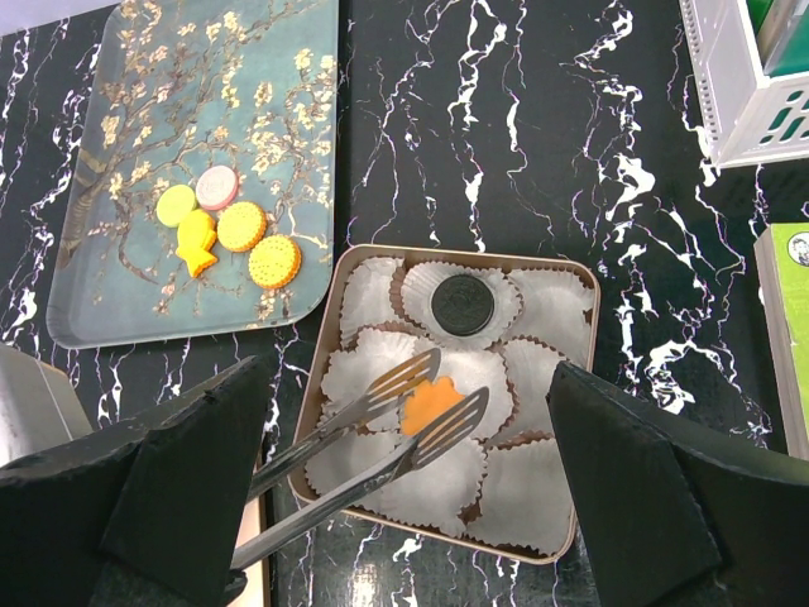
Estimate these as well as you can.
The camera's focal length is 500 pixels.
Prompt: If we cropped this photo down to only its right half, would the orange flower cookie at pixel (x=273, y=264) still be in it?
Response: no

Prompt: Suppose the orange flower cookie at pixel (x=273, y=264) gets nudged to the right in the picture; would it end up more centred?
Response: yes

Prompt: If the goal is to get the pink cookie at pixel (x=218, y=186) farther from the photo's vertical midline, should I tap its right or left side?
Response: right

